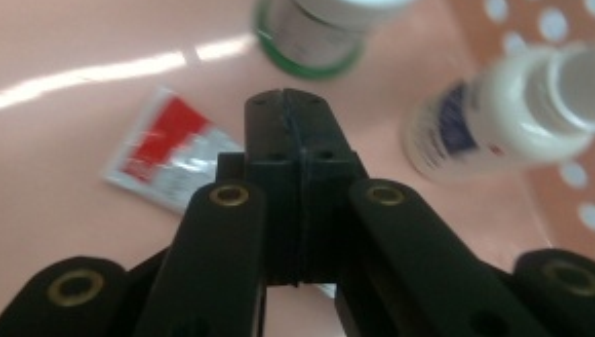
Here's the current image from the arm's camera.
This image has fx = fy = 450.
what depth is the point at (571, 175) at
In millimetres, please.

152mm

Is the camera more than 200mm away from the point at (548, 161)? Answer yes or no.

no

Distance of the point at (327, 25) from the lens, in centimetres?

12.3cm

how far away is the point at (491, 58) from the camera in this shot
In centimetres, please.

16.2cm

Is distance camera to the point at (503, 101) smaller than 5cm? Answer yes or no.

no

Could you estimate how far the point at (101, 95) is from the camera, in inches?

5.5in

